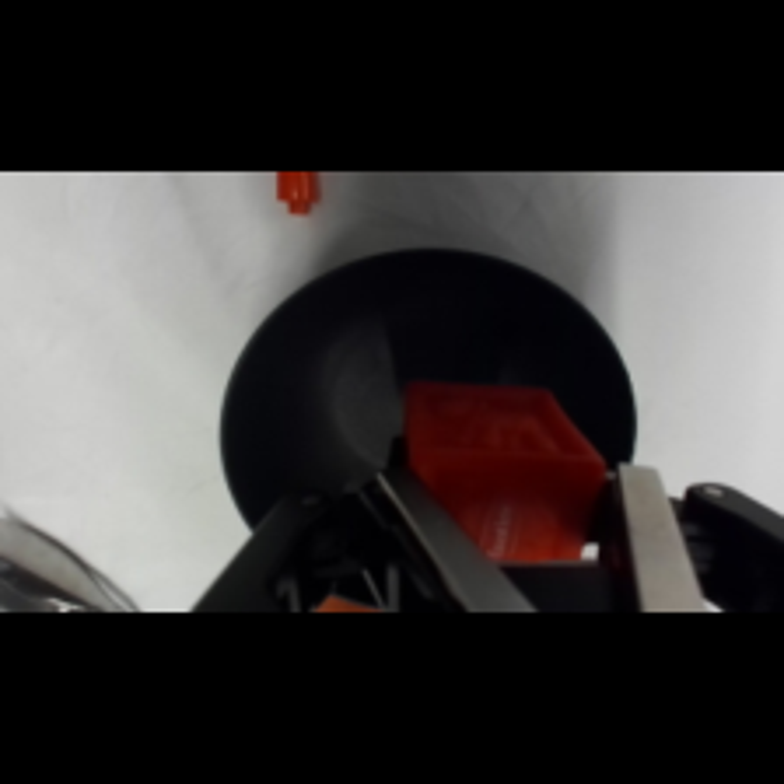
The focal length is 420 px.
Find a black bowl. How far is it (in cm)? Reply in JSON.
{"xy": [313, 404], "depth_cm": 22.7}
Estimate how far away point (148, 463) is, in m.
0.251
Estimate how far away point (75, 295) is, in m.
0.216
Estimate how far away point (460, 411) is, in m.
0.141
